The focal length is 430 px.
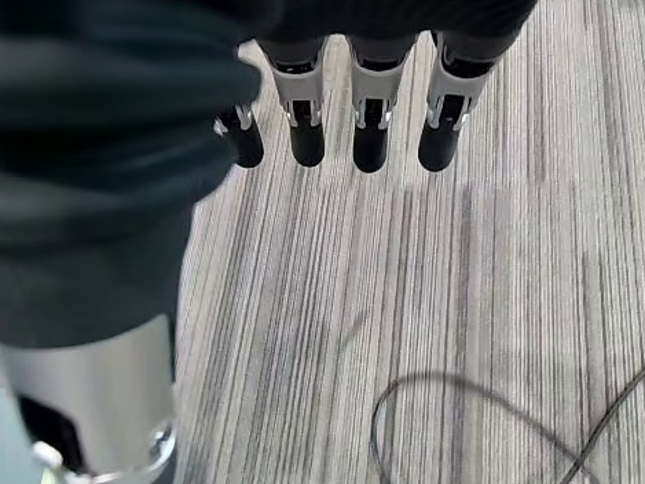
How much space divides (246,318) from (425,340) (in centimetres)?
22.1

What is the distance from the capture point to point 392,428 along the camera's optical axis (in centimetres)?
46.3

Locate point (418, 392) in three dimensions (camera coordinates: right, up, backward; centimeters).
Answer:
(10.7, -16.7, -46.9)

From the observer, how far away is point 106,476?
7.1 cm

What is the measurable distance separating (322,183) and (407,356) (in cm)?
24.9

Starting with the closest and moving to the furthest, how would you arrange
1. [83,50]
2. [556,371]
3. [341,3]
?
[83,50], [341,3], [556,371]

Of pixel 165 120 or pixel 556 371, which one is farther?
pixel 556 371

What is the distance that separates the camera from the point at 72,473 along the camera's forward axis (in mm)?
69

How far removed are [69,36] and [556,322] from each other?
1.711ft

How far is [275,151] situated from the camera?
617 mm

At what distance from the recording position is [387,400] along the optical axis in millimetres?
472

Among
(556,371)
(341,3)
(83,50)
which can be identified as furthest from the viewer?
(556,371)

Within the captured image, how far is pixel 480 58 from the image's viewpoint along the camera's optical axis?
0.095 metres

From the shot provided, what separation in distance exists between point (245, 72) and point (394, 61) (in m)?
0.061

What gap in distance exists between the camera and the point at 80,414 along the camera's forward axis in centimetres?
6.4

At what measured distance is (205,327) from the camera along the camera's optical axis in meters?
0.556

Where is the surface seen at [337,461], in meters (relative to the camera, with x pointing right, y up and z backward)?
(0.017, -0.240, -0.464)

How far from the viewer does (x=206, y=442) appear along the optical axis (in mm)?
507

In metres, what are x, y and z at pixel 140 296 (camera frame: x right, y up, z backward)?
(-0.025, -0.008, -0.061)

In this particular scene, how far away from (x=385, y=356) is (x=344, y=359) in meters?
0.048

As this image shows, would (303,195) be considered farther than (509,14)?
Yes

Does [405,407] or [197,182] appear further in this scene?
[405,407]

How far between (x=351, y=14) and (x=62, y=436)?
0.257 ft
